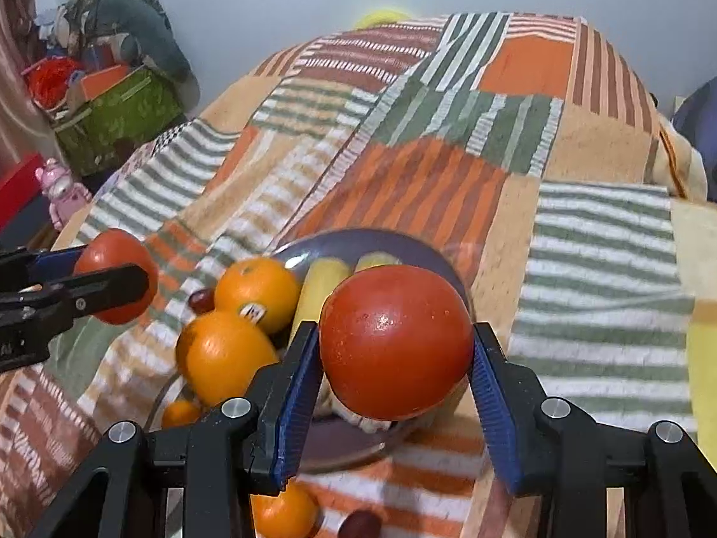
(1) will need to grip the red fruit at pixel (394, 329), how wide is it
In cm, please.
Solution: 4.2 cm
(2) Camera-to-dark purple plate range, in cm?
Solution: 19.2 cm
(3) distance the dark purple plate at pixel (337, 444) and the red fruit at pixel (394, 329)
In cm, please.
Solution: 13.4 cm
